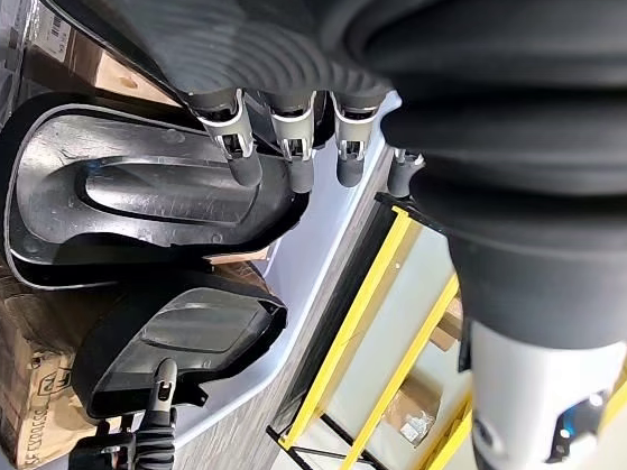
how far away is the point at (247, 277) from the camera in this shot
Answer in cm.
47.9 centimeters
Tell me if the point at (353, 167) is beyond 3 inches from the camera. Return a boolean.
True
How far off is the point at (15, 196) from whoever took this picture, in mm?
295 millimeters
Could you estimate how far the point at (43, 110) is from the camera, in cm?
27.9 centimeters
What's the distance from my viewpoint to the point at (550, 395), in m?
0.059 meters
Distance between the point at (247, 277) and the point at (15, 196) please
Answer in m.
0.256 meters
